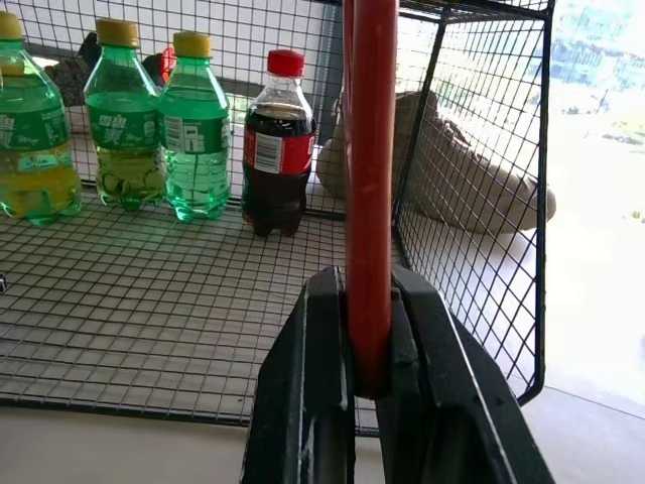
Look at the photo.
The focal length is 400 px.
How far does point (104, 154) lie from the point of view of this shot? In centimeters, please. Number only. 34.0
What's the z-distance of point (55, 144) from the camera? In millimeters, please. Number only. 313
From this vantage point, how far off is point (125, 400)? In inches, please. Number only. 8.1
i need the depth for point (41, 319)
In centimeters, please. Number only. 24.6
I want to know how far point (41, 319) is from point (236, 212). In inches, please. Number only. 7.9
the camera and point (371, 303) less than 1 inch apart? No
